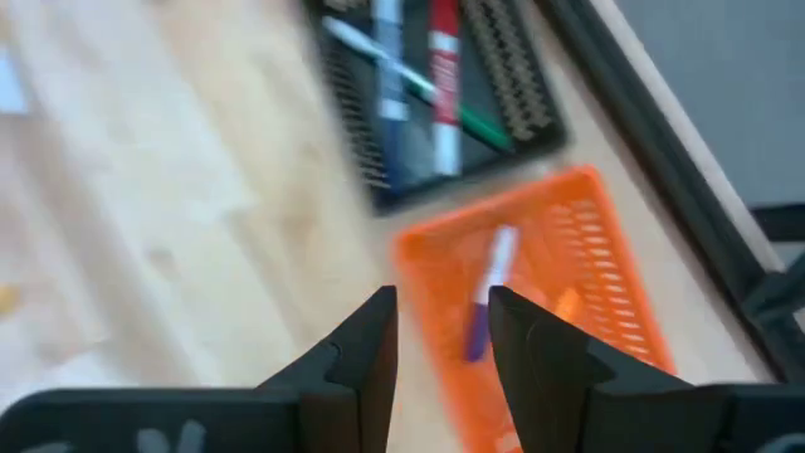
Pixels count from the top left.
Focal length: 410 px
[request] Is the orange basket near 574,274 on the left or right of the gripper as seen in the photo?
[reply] For the orange basket near 574,274, it's right.
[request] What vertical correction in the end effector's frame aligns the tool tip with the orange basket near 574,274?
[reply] It's 6.2 cm down in the gripper's frame.
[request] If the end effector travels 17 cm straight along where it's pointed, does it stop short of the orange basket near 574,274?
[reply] No
